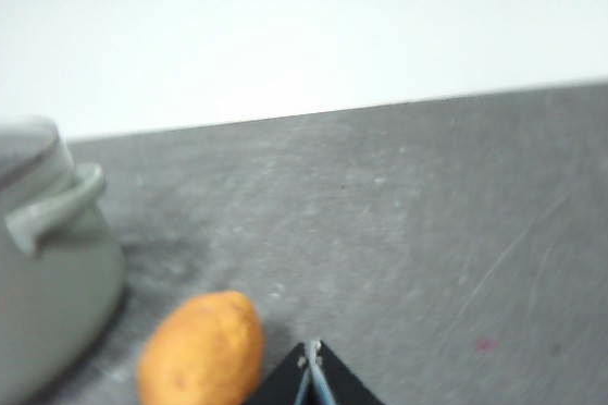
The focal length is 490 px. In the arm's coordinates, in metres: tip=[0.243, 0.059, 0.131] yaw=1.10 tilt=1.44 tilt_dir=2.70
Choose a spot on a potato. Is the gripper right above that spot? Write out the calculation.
Potato: pixel (199, 363)
Where the gripper would land: below the picture
Error right in the picture ≈ -0.073 m
Error up in the picture ≈ 0.093 m
Picture right, in the arm's axes = (cos(yaw), sin(yaw)) = (cos(1.10), sin(1.10)) = (0.454, 0.891)
Picture up, in the arm's axes = (-sin(yaw), cos(yaw)) = (-0.891, 0.454)
Move = error right × picture right + error up × picture up = -0.073 × (0.454, 0.891) + 0.093 × (-0.891, 0.454) = (-0.116, -0.023) m
New position = tip + move = (0.243, 0.059) + (-0.116, -0.023) = (0.127, 0.036) m
Length of the move = √((-0.116)² + (-0.023)²) = 0.118 m
Lined up (within 0.02 m)? 0.118 ≥ 0.02, so no
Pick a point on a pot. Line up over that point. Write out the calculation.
Pot: pixel (25, 272)
Where the gripper would land: below the picture
Error right in the picture ≈ -0.176 m
Error up in the picture ≈ 0.146 m
Picture right, in the arm's axes = (cos(yaw), sin(yaw)) = (cos(1.10), sin(1.10)) = (0.454, 0.891)
Picture up, in the arm's axes = (-sin(yaw), cos(yaw)) = (-0.891, 0.454)
Move = error right × picture right + error up × picture up = -0.176 × (0.454, 0.891) + 0.146 × (-0.891, 0.454) = (-0.210, -0.091) m
New position = tip + move = (0.243, 0.059) + (-0.210, -0.091) = (0.033, -0.032) m
Length of the move = √((-0.210)² + (-0.091)²) = 0.229 m
Lined up before moving (within 0.02 m)? 0.229 ≥ 0.02, so no
